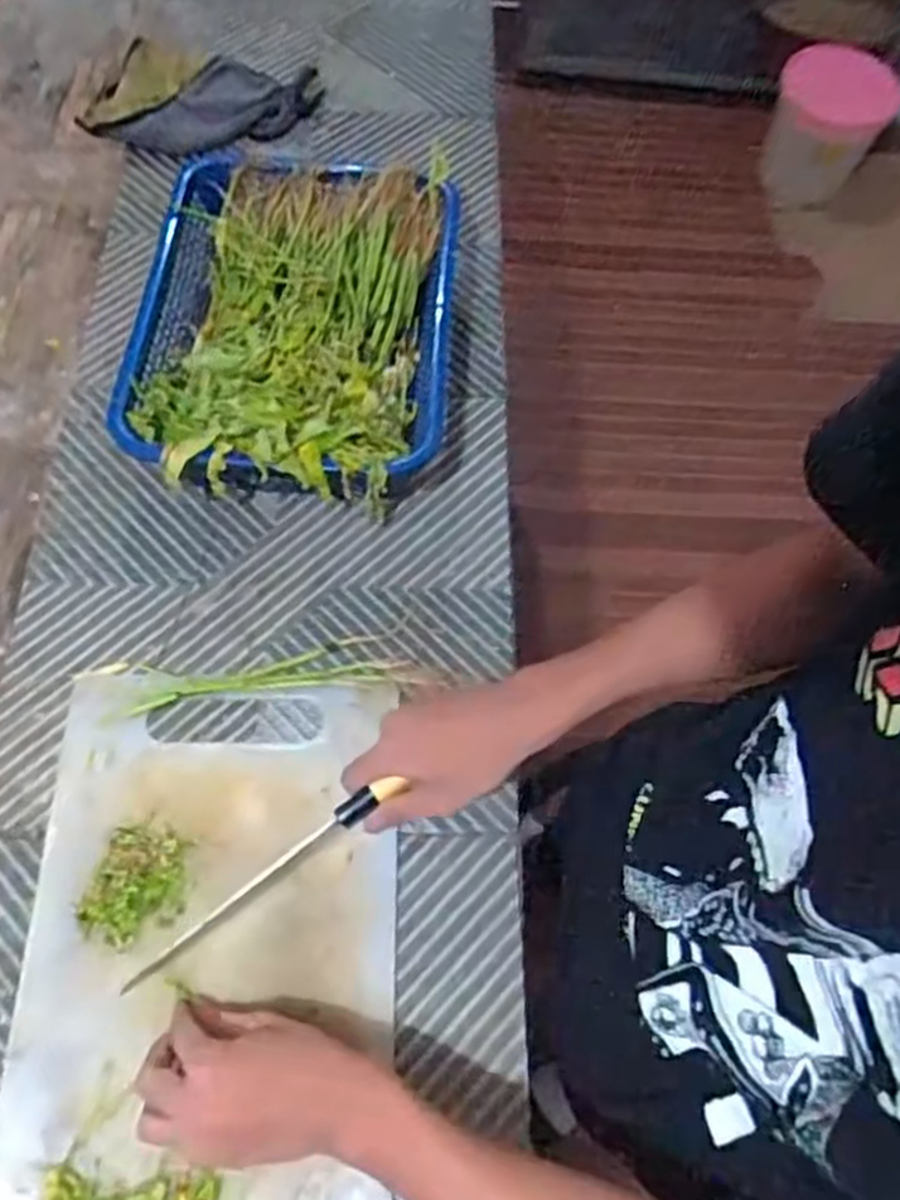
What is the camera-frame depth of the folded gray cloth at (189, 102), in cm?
91.8
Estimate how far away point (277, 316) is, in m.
0.700
